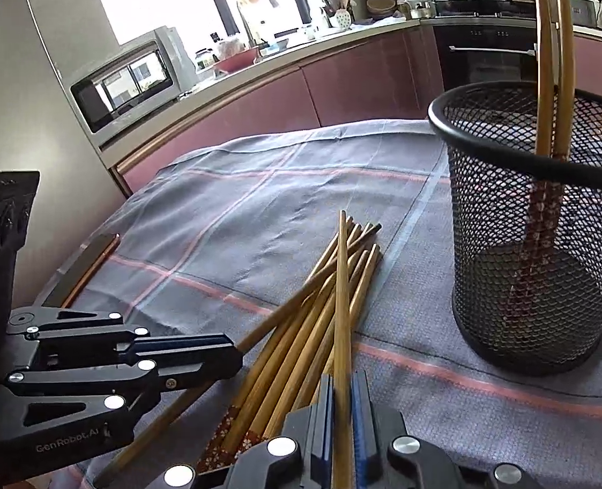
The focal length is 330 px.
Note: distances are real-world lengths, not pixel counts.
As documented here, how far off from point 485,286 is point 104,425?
0.144 meters

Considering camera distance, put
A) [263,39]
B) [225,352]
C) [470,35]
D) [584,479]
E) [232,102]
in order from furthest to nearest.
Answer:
1. [470,35]
2. [263,39]
3. [232,102]
4. [225,352]
5. [584,479]

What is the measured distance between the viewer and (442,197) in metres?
0.212

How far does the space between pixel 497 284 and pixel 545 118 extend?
71mm

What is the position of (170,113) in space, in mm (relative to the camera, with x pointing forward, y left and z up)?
(731, 326, 333)

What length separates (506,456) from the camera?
8.2cm

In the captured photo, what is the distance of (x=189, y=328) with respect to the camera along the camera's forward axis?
19.7 cm

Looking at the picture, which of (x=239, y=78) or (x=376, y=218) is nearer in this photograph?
(x=376, y=218)

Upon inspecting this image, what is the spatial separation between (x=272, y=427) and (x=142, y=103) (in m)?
0.968

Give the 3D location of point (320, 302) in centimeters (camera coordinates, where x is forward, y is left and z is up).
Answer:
(17.0, -1.0, -3.0)

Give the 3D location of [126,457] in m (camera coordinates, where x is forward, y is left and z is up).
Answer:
(0.131, 0.099, -0.107)

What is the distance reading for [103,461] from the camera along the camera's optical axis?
13.7 centimetres

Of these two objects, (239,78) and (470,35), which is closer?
(239,78)

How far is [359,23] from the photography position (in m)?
2.020

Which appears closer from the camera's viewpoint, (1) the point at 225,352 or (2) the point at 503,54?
(1) the point at 225,352

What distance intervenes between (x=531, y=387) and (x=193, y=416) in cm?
16.0

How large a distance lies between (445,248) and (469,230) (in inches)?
3.09

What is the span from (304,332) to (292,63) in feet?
3.635

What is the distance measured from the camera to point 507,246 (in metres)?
0.085

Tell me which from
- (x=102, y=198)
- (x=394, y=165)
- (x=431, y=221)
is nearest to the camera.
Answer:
(x=431, y=221)

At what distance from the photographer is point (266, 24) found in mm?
1495

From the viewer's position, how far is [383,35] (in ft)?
4.884

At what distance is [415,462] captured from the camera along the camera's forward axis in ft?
0.203
